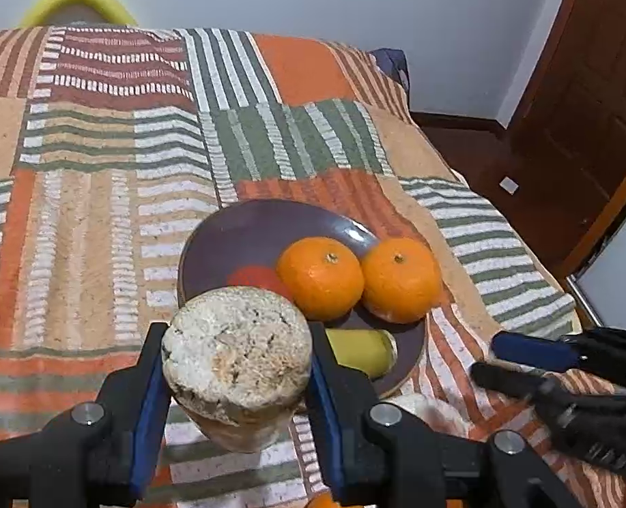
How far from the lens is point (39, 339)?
22.0cm

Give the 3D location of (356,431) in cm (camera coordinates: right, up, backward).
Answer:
(1.0, -3.5, -7.9)

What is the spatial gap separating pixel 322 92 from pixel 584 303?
121.9 centimetres

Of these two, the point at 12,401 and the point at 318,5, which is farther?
the point at 318,5

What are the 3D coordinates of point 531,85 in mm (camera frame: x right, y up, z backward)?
(1195, 847, -1881)

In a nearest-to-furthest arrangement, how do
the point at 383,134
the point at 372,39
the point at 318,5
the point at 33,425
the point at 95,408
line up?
the point at 95,408 → the point at 33,425 → the point at 383,134 → the point at 318,5 → the point at 372,39

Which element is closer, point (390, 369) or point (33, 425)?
point (33, 425)

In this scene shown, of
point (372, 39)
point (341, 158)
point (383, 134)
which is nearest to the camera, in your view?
point (341, 158)

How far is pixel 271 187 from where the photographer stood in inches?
16.08

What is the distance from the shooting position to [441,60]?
5.562 feet

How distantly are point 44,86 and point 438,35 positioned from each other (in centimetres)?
166.2

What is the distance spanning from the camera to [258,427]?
0.325ft

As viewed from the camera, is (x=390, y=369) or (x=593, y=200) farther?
(x=593, y=200)

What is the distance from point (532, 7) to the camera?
1.64 meters

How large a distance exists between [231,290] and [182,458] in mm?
155

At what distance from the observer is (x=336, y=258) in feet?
0.96

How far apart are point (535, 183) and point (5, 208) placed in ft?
7.21

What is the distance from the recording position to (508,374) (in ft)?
0.65

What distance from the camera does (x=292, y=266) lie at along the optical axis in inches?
11.28

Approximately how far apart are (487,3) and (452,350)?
1.82 m

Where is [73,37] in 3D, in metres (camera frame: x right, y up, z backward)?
(-0.309, 0.290, -0.436)

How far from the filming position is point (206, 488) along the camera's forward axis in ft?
0.67

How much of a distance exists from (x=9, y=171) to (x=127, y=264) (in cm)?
16.0
